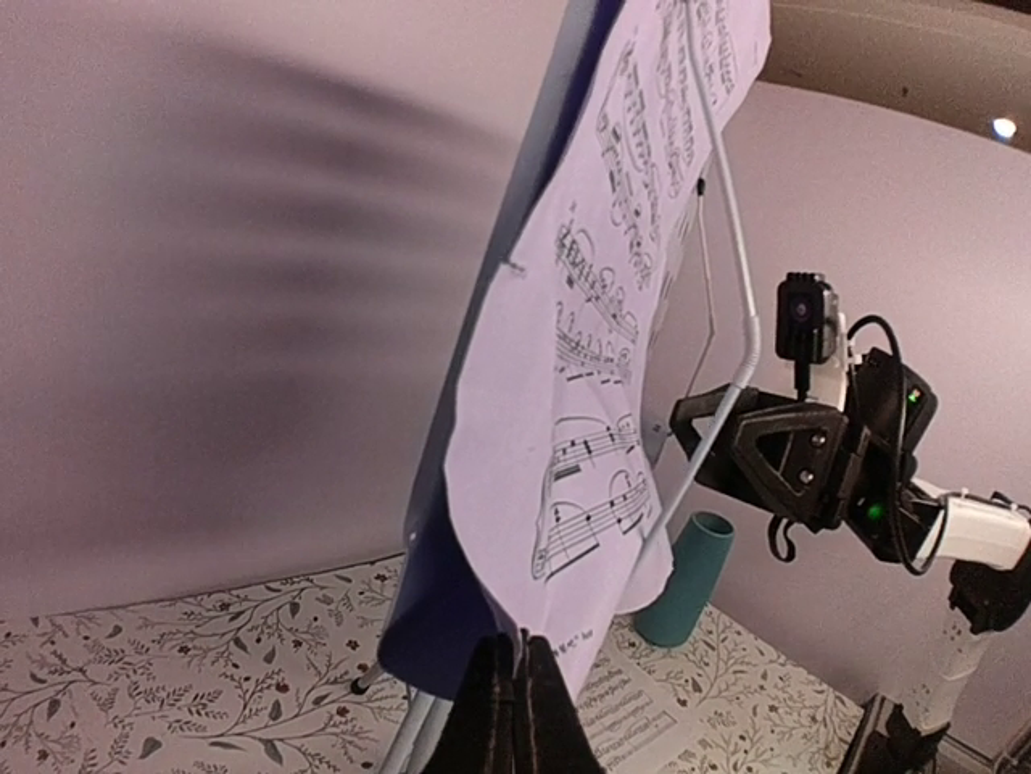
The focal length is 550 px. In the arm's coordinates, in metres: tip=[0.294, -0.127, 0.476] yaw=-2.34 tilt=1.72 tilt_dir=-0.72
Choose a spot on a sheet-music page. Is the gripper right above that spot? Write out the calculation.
Sheet-music page: at (542, 386)
Where the gripper would land: (512, 658)
Offset right in the picture ~ -0.008 m (measured in the arm's xy plane; from this camera angle, the point appears right of the landing spot)
Offset up in the picture ~ 0.021 m
Picture right, in the arm's axes = (cos(yaw), sin(yaw)) = (cos(-2.34), sin(-2.34)) = (-0.696, -0.718)
Picture up, in the arm's axes = (-sin(yaw), cos(yaw)) = (0.718, -0.696)
Move = offset right * picture right + offset up * picture up = -0.008 * (-0.696, -0.718) + 0.021 * (0.718, -0.696) = (0.021, -0.009) m
New position = tip + move = (0.294, -0.127) + (0.021, -0.009) = (0.315, -0.136) m
Distance to move = sqrt(0.021**2 + (-0.009)**2) = 0.023 m
Lined up (within 0.02 m)? 0.023 >= 0.02, so no
